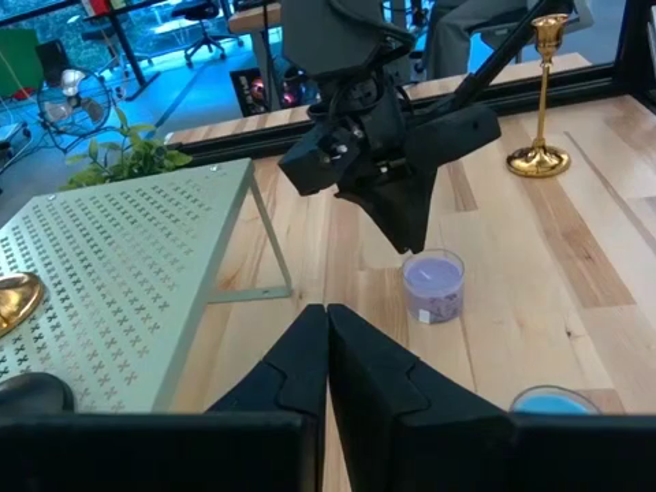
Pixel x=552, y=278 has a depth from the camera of 42.0 centimeters.
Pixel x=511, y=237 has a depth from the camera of 47.3 centimeters.
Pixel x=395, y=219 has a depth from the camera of 37.5 centimeters.
